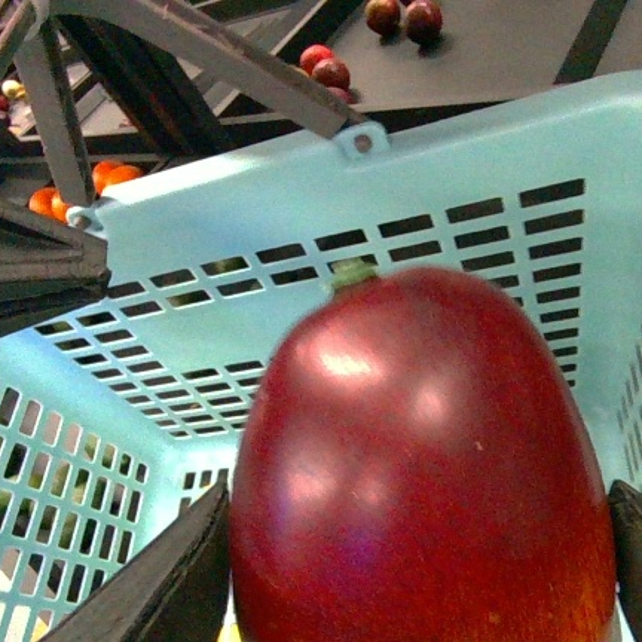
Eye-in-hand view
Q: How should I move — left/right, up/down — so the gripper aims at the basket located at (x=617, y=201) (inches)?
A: 3.6 to the right; 0.4 up
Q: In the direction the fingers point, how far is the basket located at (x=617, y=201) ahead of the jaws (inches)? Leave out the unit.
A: 6.0
